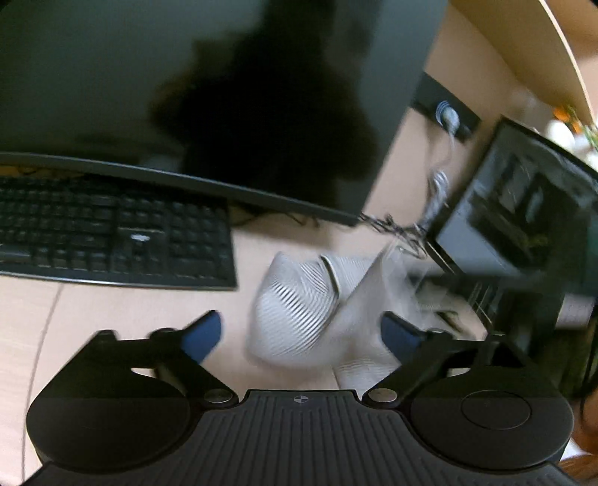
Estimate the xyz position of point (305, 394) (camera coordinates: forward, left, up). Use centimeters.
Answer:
(6.2, -0.1, -3.7)

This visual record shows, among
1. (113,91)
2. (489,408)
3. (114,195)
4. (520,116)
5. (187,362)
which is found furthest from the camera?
(520,116)

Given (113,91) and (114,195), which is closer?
(113,91)

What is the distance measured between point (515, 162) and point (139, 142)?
695 millimetres

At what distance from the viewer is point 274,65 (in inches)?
10.03

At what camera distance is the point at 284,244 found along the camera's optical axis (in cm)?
45.7

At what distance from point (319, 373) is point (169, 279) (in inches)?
7.60

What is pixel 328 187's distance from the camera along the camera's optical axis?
359 mm

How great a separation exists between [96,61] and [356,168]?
35.0 centimetres

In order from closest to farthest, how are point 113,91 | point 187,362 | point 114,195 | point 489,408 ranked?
1. point 489,408
2. point 187,362
3. point 113,91
4. point 114,195

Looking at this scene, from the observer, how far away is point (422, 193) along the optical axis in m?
0.66

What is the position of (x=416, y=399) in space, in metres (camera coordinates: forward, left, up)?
(0.056, -0.028, -0.037)

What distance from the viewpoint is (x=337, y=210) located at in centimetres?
38.1

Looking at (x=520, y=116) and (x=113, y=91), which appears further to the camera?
(x=520, y=116)

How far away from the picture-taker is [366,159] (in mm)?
350

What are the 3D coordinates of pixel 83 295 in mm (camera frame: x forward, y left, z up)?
(221, 225, -51)

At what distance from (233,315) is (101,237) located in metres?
0.18

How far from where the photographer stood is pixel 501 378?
0.181 feet

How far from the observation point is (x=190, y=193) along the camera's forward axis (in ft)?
1.12

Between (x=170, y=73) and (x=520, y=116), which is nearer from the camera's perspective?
(x=170, y=73)

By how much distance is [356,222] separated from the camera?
39.9cm

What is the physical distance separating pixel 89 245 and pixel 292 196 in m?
0.25

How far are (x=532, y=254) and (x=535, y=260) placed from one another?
0.58 inches
